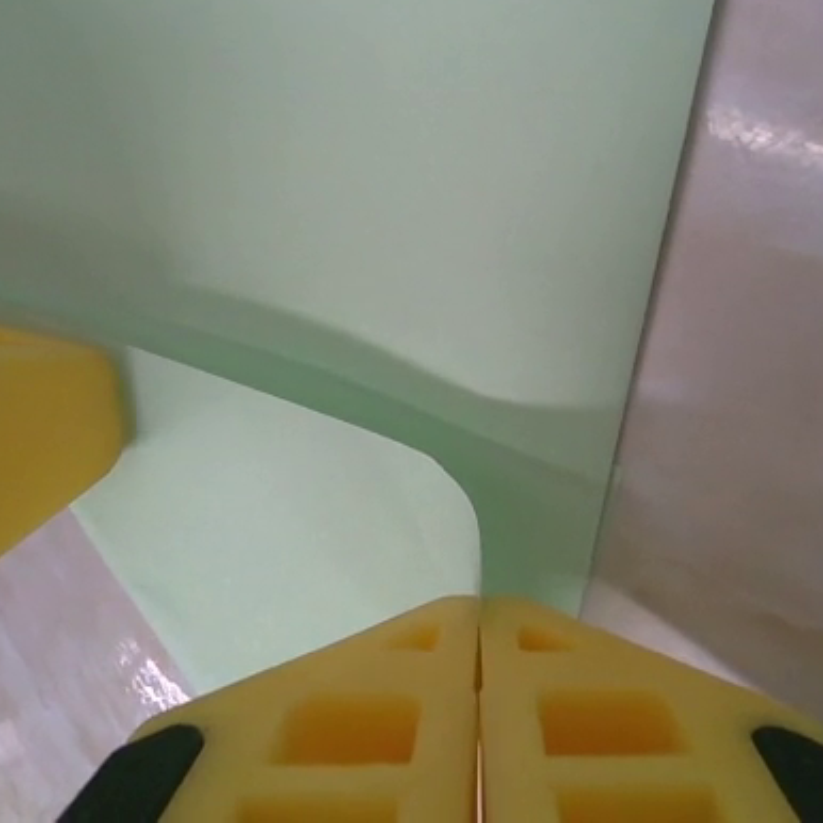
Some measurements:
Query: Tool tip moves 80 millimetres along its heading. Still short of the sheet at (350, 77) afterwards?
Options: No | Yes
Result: No
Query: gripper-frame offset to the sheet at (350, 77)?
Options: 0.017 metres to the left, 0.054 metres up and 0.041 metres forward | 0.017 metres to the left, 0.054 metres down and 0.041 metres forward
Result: 0.017 metres to the left, 0.054 metres up and 0.041 metres forward
